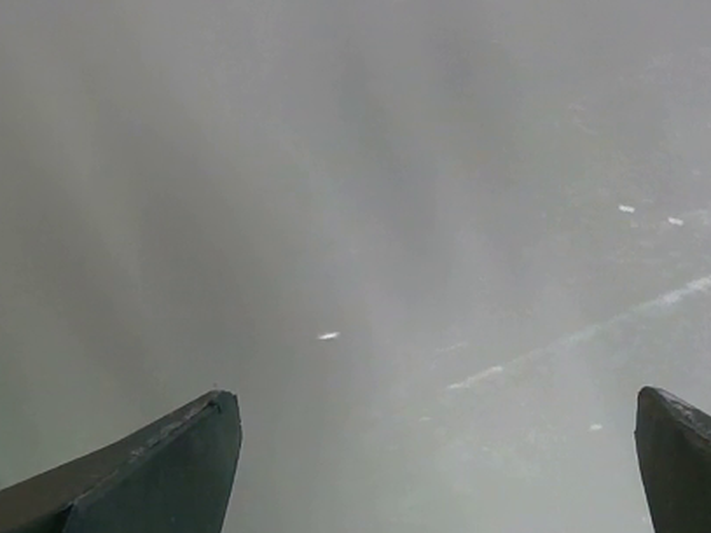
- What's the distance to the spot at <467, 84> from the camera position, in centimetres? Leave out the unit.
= 26
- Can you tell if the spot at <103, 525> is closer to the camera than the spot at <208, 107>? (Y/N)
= Y
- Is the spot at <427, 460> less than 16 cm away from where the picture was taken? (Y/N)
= N
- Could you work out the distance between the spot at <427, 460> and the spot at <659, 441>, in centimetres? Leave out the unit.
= 17
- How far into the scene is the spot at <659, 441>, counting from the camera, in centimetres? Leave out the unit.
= 12
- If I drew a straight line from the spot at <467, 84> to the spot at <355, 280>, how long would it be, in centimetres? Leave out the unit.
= 9
